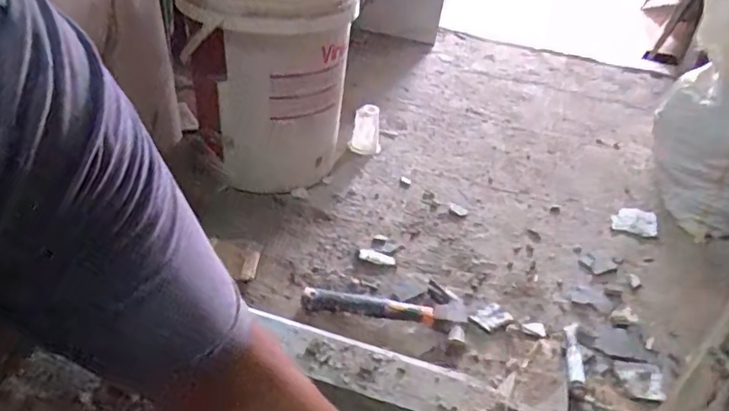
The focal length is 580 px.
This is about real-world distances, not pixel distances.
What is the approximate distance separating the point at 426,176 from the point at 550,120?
1.468 ft

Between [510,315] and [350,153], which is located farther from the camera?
[350,153]

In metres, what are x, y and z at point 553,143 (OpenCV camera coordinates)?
(0.446, -0.146, 1.370)

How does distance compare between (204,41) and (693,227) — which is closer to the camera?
(204,41)

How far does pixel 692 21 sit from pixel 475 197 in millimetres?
1879

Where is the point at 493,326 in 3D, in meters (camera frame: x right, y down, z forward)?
(0.195, 0.182, 0.875)

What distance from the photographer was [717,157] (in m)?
1.109

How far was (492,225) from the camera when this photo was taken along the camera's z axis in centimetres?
110.1

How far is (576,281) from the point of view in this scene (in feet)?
3.253

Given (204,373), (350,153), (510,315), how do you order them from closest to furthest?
(204,373) < (510,315) < (350,153)

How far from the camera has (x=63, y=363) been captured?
2.111ft

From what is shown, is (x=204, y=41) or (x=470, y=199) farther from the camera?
(x=470, y=199)

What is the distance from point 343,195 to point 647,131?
0.826 metres

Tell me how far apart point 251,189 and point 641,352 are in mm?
692

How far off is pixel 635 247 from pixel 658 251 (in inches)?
1.59

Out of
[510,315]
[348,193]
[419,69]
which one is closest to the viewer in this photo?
[510,315]

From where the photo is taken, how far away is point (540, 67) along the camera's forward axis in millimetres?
1740

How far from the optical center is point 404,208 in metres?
1.121

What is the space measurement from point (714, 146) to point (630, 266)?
0.298 m

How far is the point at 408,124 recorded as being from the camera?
1.409 metres

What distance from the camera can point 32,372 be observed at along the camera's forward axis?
643 millimetres

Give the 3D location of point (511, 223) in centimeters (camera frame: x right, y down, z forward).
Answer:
(28.2, 3.5, 111.6)

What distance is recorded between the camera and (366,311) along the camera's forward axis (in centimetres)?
85.0
